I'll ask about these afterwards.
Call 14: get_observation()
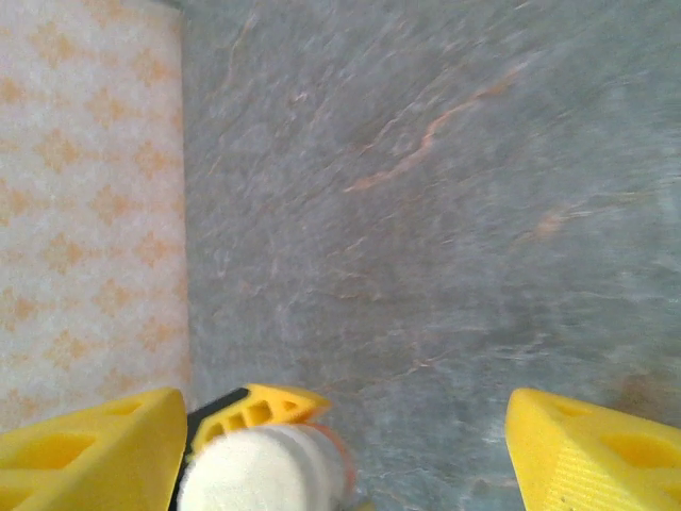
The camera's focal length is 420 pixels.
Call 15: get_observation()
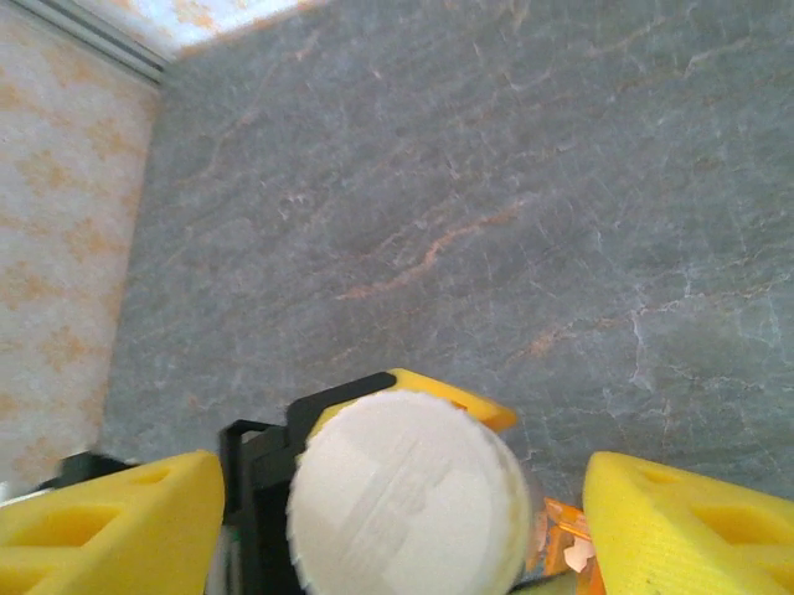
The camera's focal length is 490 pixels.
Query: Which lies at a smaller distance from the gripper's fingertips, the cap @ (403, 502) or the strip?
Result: the cap
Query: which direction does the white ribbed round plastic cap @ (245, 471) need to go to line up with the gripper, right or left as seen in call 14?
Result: right
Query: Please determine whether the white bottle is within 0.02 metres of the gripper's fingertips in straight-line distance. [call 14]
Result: no
